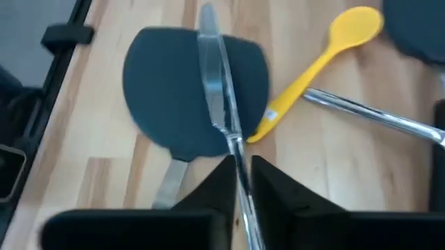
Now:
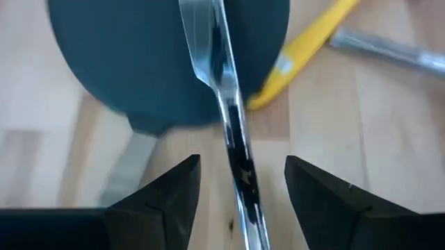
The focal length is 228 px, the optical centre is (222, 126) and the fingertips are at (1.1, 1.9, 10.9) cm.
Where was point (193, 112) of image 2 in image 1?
[212, 147]
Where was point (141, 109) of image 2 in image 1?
[179, 145]
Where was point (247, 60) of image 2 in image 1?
[245, 114]
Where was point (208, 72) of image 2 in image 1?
[222, 125]
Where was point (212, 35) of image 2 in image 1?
[224, 104]
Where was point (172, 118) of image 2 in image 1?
[199, 151]
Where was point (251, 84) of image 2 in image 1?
[248, 129]
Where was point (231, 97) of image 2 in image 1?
[236, 139]
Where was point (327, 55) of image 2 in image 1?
[302, 104]
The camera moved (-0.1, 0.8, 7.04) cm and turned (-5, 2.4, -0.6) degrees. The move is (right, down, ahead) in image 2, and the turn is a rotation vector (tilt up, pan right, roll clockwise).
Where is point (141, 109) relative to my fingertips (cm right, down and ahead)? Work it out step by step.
Match in image 1: (179, 145)
Lens distortion: small
With the camera's turn undone = (179, 145) rotated by (5, -2.4, 0.6) degrees = (169, 125)
Disparity in x = 169 - 141 = 28 px
Pixels from centre = 169 - 222 = -53 px
Depth = (focal length * move right - pixels from centre * move ahead) / disparity = (228 * (-0.1) - (-53) * 7.04) / 28 = (-22.8 - (-373.12)) / 28 = 350.32 / 28 = 12.5 cm
Right of the camera = (x - centre x) * depth / focal length = (141 - 222) * 12.5 / 228 = -4.4 cm
Down from the camera = (y - centre y) * depth / focal length = (109 - 126) * 12.5 / 228 = -0.9 cm
From the fingertips = (right, down, depth) - fingertips = (-4.4, -0.9, 12.5) - (1.1, 1.9, 10.9) = (-5.5, -2.8, 1.6) cm
Between the fingers? no
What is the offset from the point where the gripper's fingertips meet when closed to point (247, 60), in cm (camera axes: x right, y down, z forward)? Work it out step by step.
Match in image 1: (245, 114)
Lens distortion: small
With the camera's turn undone = (245, 114) rotated by (5, -2.4, 0.6) degrees = (236, 94)
Disparity in y = 94 - 60 = 34 px
Pixels from centre = 94 - 126 = -32 px
Depth = (focal length * move down - pixels from centre * move ahead) / disparity = (228 * 0.8 - (-32) * 7.04) / 34 = (182.4 - (-225.28)) / 34 = 407.68 / 34 = 12.0 cm
Right of the camera = (x - centre x) * depth / focal length = (247 - 222) * 12.0 / 228 = 1.3 cm
Down from the camera = (y - centre y) * depth / focal length = (60 - 126) * 12.0 / 228 = -3.5 cm
From the fingertips = (right, down, depth) - fingertips = (1.3, -3.5, 12.0) - (1.1, 1.9, 10.9) = (0.2, -5.4, 1.1) cm
Between the fingers? no
